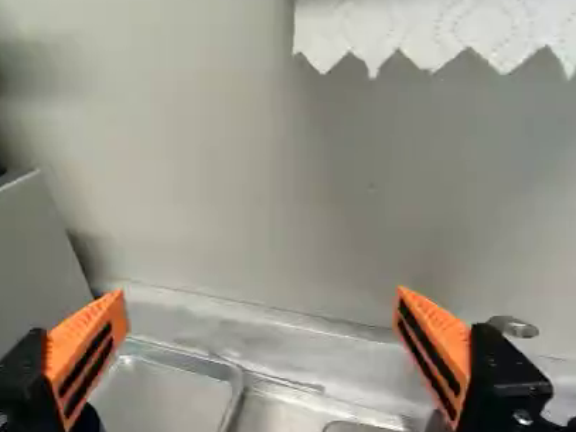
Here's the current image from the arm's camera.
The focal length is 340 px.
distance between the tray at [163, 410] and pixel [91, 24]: 50 cm
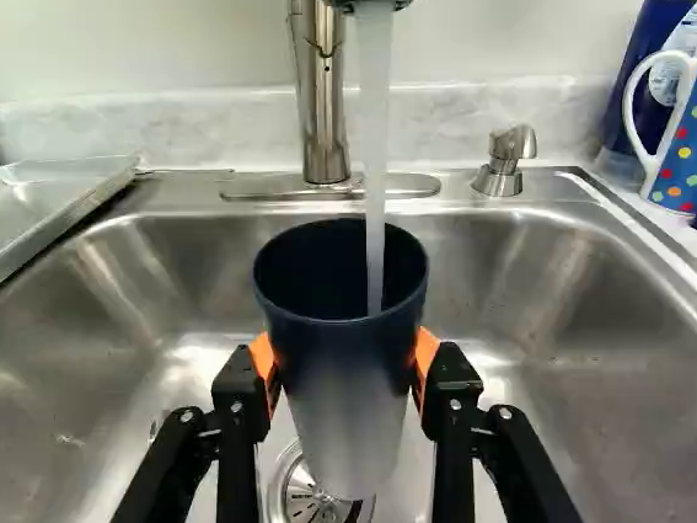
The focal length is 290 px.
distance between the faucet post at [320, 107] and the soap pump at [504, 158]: 19 cm
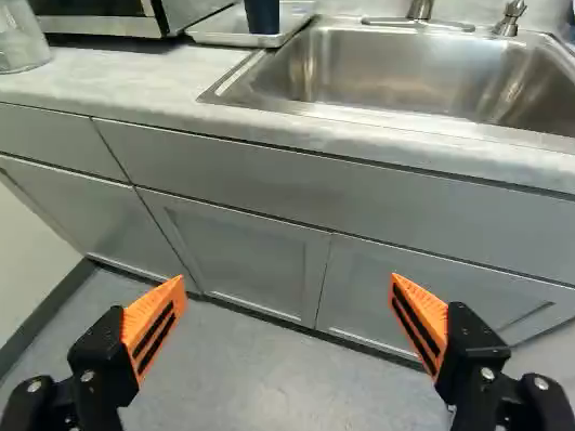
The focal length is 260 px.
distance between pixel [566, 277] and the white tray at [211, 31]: 80 cm
